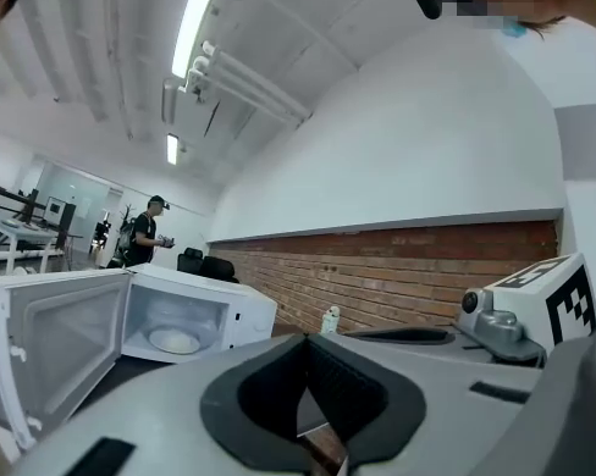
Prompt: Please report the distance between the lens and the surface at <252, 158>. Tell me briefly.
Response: Roughly 328 centimeters from the viewpoint.

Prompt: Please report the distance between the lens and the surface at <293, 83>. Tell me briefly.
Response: Roughly 178 centimeters from the viewpoint.

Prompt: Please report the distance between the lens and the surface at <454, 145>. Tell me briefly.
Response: Roughly 59 centimeters from the viewpoint.

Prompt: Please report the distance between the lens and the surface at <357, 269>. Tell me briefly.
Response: Roughly 100 centimeters from the viewpoint.

